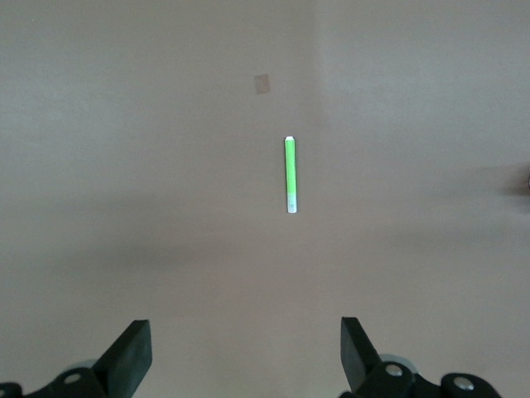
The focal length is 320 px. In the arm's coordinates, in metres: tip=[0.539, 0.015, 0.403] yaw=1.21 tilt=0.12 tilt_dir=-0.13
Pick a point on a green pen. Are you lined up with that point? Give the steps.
Green pen: at (290, 140)
Where the gripper would land: (255, 190)
Gap right in the picture ~ 0.062 m
Gap up in the picture ~ 0.085 m
Picture right, in the arm's axes = (cos(yaw), sin(yaw)) = (cos(1.21), sin(1.21)) = (0.353, 0.936)
Picture up, in the arm's axes = (-sin(yaw), cos(yaw)) = (-0.936, 0.353)
Move = gap right * picture right + gap up * picture up = 0.062 * (0.353, 0.936) + 0.085 * (-0.936, 0.353) = (-0.058, 0.088) m
Goal = tip + move = (0.539, 0.015) + (-0.058, 0.088) = (0.481, 0.103) m
Distance to move = sqrt((-0.058)**2 + 0.088**2) = 0.105 m
Lined up (within 0.02 m)? 0.105 >= 0.02, so no
